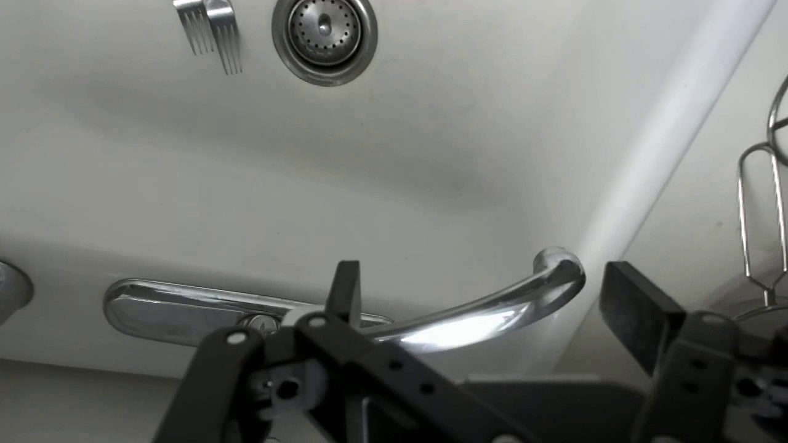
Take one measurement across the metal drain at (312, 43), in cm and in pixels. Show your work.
Physical size: about 11.2 cm
Opposite edges: (274, 43), (376, 43)
Apparent size = 376 - 274 = 102 px
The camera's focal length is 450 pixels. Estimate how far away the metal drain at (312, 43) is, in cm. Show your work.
Depth = focal length * physical size / apparent size = 450 * 11.2 / 102 = 49.4 cm
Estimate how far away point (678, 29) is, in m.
0.391
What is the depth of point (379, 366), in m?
0.091
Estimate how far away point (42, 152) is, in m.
0.468
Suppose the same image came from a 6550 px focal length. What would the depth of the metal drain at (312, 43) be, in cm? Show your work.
Depth = focal length * physical size / apparent size = 6550 * 11.2 / 102 = 719.2 cm
